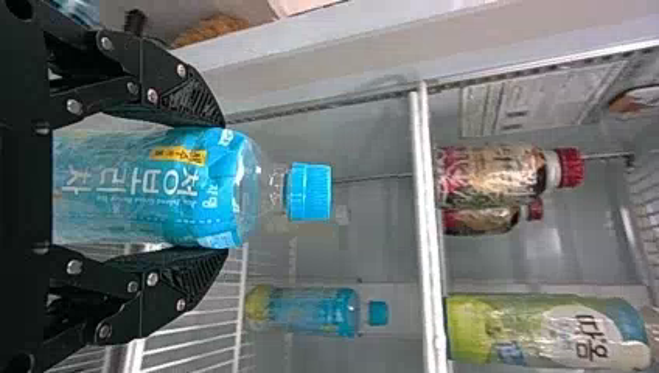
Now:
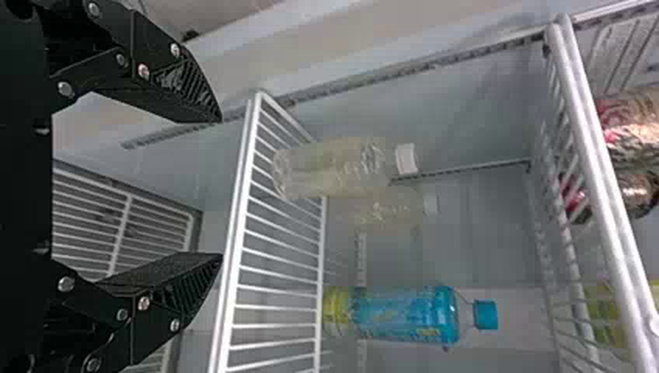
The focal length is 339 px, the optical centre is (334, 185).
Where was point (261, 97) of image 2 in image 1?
hidden
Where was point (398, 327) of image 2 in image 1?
[306, 323]
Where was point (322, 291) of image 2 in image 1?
[244, 291]
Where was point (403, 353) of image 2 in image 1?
[325, 338]
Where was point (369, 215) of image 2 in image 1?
[289, 224]
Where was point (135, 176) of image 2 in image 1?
hidden
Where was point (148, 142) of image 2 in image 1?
hidden
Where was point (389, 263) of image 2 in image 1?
[317, 259]
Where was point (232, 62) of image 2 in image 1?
hidden
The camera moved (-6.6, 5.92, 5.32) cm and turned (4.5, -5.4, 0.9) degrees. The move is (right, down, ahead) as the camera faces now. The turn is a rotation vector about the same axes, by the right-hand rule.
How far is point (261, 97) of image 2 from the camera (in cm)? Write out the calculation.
In image 1: hidden, so can't triangulate
Estimated depth ~ 37.1 cm
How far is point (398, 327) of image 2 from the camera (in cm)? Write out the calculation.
In image 1: (306, 323)
Lens distortion: small
Corrected for the turn = (306, 323) rotated by (-4.5, 5.4, -0.9) degrees = (340, 355)
Parallax in x = 340 - 398 = -58 px
Pixels from centre = 340 - 334 = 6 px
Depth = (focal length * move right - pixels from centre * move ahead) / parallax = (339 * (-6.6) - 6 * 5.32) / (-58) = (-2237.4 - 31.92) / (-58) = -2269.32 / (-58) = 39.1 cm
